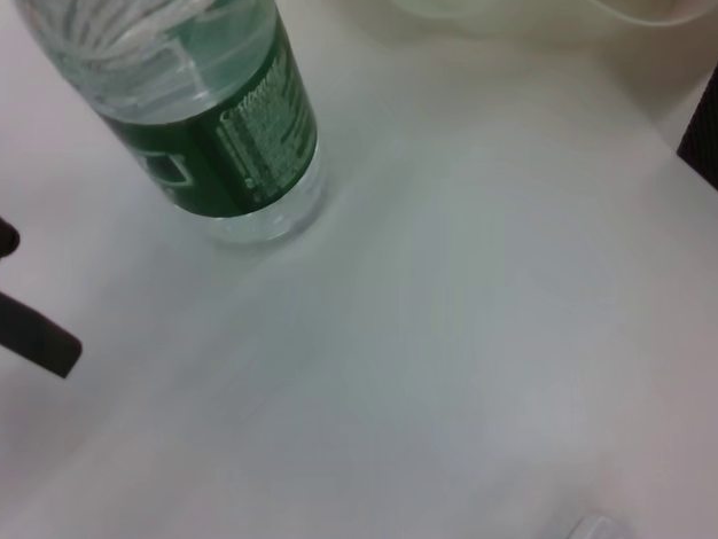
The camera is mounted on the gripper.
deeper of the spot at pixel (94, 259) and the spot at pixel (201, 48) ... the spot at pixel (94, 259)
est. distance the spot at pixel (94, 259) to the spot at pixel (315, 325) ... 9.1 centimetres
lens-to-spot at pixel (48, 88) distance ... 30.3 centimetres
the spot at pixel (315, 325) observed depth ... 23.8 centimetres
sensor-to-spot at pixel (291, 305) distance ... 24.3 centimetres
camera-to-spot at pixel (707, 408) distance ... 20.9 centimetres
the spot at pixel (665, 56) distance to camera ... 26.2 centimetres
